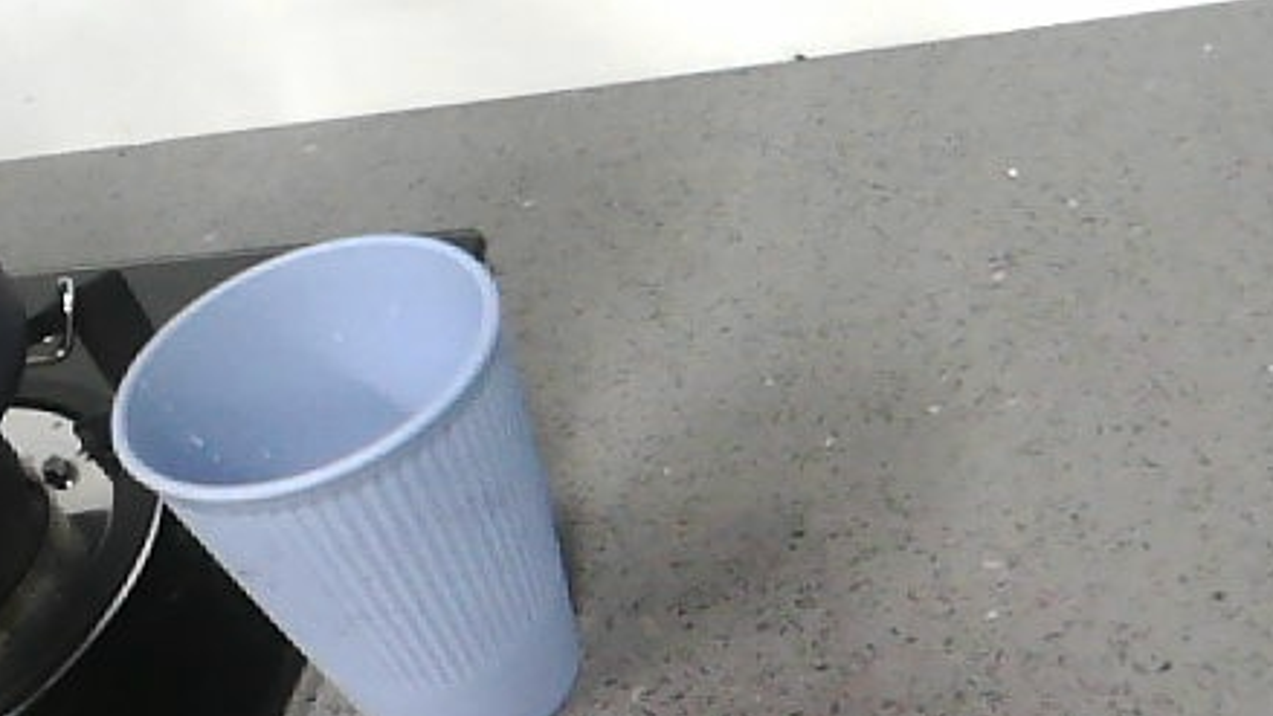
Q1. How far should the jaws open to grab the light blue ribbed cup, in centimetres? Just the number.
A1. 7.1

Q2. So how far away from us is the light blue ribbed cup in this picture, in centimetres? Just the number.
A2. 33.8

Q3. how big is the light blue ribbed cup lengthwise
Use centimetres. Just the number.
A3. 11.7

